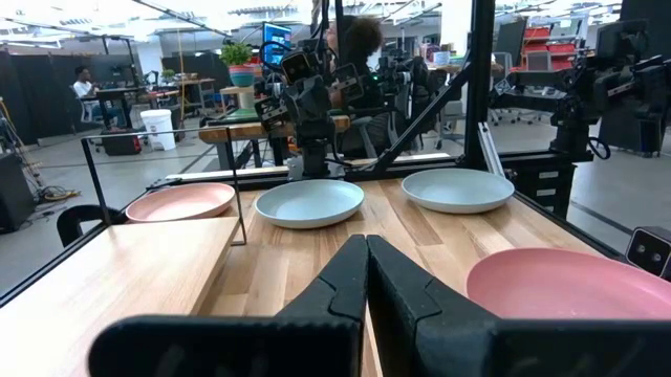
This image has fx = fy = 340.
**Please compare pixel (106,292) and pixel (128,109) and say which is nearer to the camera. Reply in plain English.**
Of pixel (128,109) and pixel (106,292), the one nearer the lens is pixel (106,292).

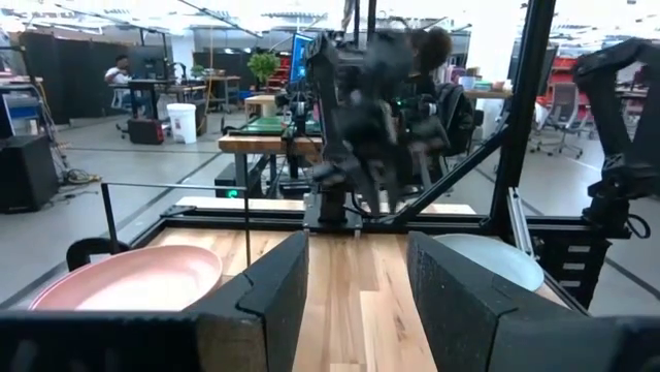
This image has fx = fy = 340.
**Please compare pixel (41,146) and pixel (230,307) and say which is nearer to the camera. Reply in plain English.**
Of pixel (230,307) and pixel (41,146), the one nearer the lens is pixel (230,307).

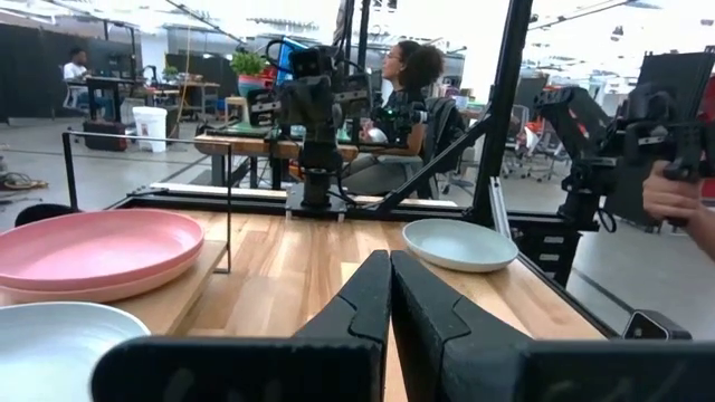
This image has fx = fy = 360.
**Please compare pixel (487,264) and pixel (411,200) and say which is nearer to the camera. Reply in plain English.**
Of pixel (411,200) and pixel (487,264), the one nearer the lens is pixel (487,264).

